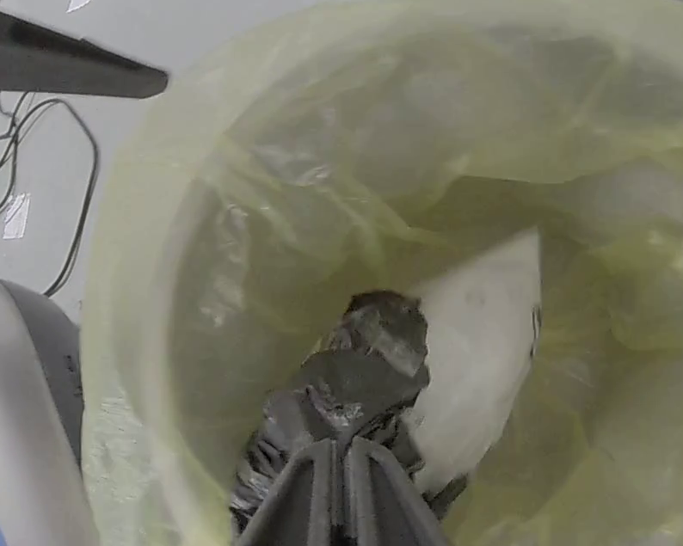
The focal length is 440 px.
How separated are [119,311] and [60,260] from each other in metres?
0.478

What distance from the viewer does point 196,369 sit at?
150 millimetres

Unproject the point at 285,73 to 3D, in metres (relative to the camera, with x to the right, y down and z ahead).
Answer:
(-0.019, -0.065, 0.136)

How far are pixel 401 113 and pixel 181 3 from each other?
52.5 centimetres

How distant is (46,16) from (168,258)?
2.723ft

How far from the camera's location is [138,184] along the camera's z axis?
0.142m

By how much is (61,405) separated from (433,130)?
0.228m

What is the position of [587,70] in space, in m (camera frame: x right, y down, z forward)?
(0.078, -0.062, 0.120)

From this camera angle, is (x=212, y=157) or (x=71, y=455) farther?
(x=71, y=455)

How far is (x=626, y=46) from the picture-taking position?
109 millimetres

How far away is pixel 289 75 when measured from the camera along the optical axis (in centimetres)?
13.6

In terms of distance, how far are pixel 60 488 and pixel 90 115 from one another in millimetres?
518

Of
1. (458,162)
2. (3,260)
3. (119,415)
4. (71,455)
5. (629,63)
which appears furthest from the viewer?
(3,260)

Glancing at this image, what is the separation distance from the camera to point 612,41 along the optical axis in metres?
0.110

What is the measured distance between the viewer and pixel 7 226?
1.874 ft

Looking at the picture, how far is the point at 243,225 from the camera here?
15.7 centimetres

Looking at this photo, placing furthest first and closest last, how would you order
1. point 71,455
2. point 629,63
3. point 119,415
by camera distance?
point 71,455, point 119,415, point 629,63

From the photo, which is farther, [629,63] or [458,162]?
[458,162]

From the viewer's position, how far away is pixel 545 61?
0.124 meters

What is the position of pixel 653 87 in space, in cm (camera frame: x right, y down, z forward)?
(9.6, -5.4, 11.2)

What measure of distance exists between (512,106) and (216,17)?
0.478 metres

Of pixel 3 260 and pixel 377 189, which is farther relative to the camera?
pixel 3 260

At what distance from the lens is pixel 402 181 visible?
0.175 m
